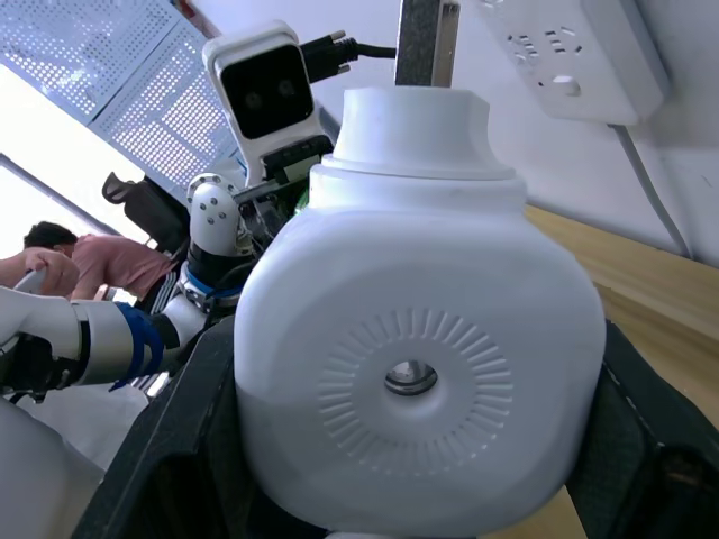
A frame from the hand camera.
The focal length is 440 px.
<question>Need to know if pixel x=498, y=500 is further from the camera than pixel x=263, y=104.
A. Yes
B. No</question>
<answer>B</answer>
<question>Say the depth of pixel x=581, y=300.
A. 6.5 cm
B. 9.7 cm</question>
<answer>A</answer>
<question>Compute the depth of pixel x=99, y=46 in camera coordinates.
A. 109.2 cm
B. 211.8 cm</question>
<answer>A</answer>
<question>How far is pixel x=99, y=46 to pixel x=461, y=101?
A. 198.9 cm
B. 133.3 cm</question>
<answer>B</answer>
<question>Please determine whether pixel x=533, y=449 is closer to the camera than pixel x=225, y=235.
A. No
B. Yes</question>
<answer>B</answer>
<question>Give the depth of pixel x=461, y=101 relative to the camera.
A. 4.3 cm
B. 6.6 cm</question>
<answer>B</answer>
